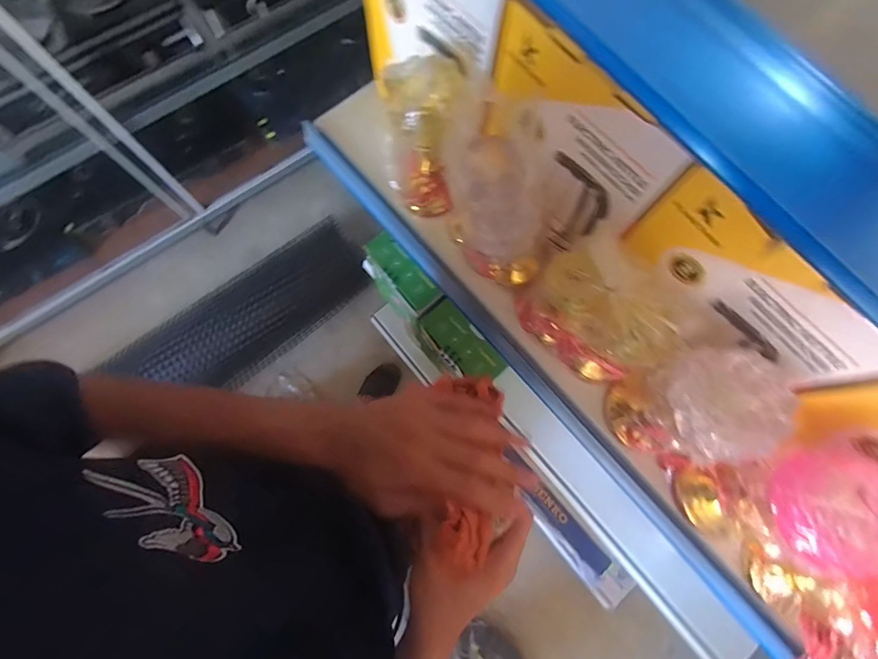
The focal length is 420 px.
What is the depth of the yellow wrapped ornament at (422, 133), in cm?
47.2
